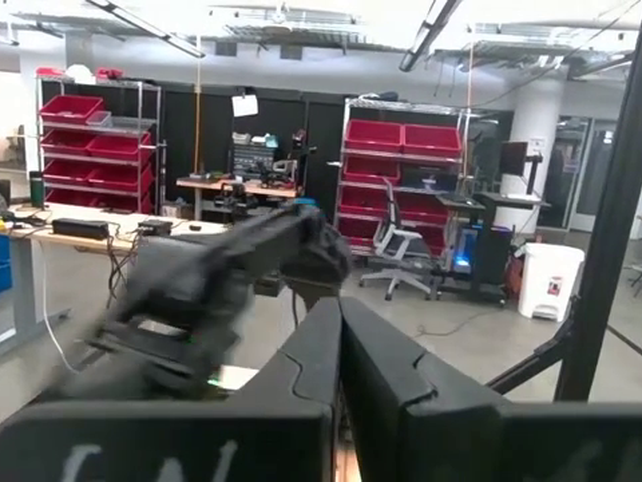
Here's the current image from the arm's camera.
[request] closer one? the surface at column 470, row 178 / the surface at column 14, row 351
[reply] the surface at column 14, row 351
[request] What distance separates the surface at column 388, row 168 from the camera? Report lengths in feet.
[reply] 16.1 feet
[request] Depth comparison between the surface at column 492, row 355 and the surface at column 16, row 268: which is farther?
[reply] the surface at column 492, row 355
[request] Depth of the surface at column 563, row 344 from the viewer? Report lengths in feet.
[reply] 2.2 feet
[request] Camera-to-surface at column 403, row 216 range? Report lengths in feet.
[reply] 15.5 feet
